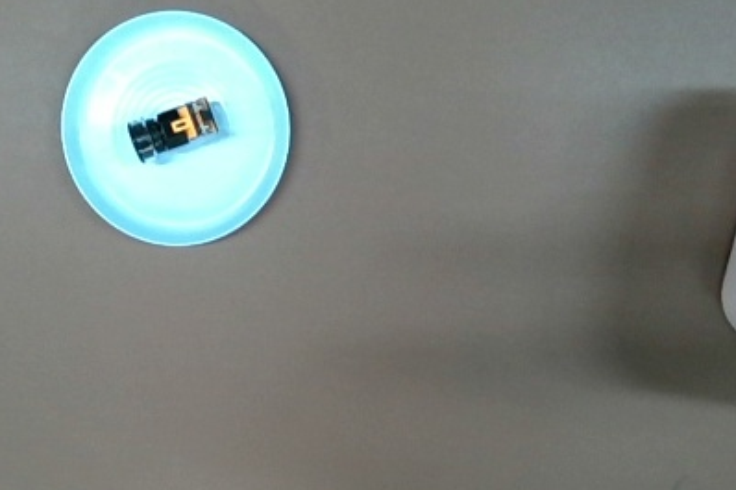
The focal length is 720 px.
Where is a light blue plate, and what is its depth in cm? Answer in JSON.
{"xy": [167, 58], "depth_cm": 57.4}
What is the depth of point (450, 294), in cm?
61.0
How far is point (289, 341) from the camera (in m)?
0.62
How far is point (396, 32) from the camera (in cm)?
57.1
